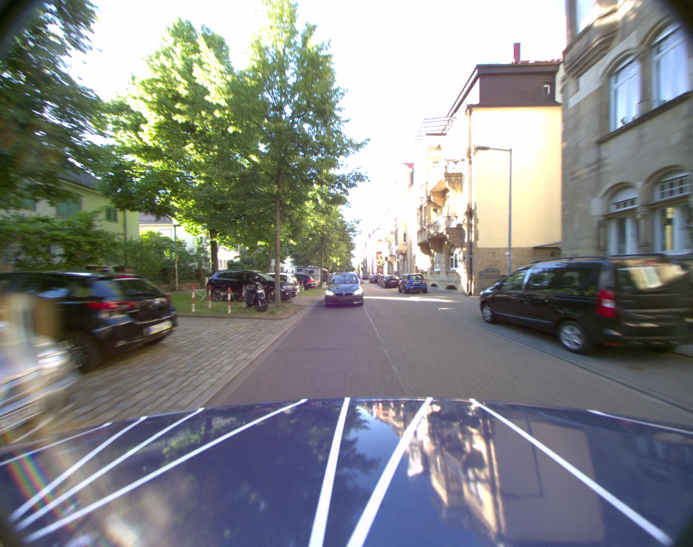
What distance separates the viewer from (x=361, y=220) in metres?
24.1

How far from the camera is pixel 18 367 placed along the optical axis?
208 cm

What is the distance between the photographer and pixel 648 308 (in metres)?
3.90

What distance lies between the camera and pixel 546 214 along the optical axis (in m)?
15.0

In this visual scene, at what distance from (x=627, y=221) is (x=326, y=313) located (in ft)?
32.0

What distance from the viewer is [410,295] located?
17748 millimetres

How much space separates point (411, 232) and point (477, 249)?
1583 cm

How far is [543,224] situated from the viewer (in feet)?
49.4

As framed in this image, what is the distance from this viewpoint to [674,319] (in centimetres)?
379

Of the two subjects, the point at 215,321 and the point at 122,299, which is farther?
the point at 215,321

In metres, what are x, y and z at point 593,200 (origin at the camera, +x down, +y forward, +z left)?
(-2.30, 7.45, -7.52)

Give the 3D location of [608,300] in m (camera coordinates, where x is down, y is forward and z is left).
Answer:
(0.41, 3.99, -4.28)

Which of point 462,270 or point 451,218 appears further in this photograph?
point 451,218

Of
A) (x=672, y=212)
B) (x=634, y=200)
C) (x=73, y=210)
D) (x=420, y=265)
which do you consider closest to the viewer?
(x=672, y=212)

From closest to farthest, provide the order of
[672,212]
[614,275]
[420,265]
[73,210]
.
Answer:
[614,275] → [672,212] → [73,210] → [420,265]

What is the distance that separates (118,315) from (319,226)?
18.3 metres

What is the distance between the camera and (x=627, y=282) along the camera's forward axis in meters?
3.99

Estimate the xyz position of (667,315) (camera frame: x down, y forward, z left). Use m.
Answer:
(0.61, 3.82, -5.01)

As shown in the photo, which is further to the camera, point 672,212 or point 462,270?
point 462,270

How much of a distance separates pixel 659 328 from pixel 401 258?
110 feet

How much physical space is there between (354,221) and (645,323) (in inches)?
830

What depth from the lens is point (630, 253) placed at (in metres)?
6.74

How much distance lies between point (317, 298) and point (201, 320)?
8372 millimetres
